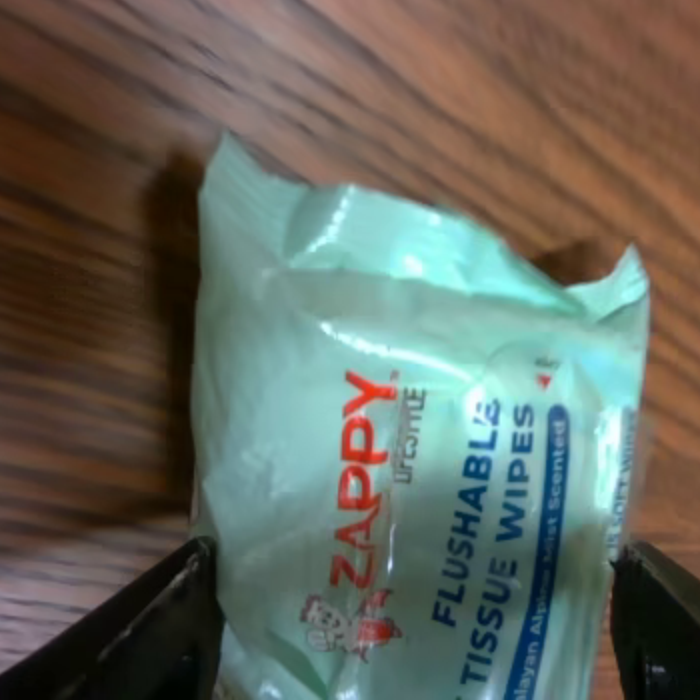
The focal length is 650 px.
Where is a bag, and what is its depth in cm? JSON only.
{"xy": [415, 397], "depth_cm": 8.2}
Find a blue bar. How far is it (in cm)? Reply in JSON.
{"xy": [527, 669], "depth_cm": 8.6}
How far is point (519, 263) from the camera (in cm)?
9.5
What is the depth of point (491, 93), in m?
0.111
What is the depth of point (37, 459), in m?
0.094
